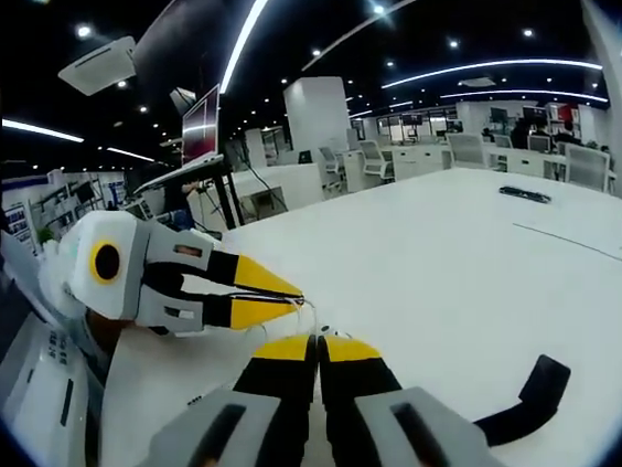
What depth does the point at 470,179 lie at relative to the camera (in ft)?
2.070

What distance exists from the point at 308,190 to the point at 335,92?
3449mm

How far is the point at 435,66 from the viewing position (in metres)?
3.623

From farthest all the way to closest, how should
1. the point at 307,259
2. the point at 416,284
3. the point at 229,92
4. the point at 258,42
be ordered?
the point at 229,92, the point at 258,42, the point at 307,259, the point at 416,284

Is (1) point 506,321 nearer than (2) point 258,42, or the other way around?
(1) point 506,321

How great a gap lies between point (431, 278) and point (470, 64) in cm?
560.8

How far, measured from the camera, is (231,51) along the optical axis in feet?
8.443

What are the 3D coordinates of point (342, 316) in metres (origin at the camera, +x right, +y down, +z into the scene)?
(0.028, 0.074, 0.199)

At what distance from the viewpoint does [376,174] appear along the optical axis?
318.8cm

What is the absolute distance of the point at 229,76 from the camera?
3.230 metres

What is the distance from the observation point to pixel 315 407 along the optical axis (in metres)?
0.118

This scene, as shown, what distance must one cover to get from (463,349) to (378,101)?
6233mm

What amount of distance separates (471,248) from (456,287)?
0.094 meters

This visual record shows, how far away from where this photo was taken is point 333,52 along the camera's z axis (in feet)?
10.969

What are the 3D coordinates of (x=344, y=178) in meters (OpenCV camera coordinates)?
(0.608, -1.005, 4.136)

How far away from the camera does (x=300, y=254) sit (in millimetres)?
340

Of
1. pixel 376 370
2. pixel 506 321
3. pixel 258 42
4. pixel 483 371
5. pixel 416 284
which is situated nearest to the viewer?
pixel 376 370

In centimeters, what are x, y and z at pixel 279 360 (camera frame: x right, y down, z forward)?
(-1.3, 5.1, 8.3)

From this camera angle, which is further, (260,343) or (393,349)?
(260,343)

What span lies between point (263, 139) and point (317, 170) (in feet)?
12.908

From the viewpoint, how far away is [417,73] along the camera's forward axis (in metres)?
4.025

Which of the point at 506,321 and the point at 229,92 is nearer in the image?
the point at 506,321

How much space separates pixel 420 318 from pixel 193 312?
0.177 metres
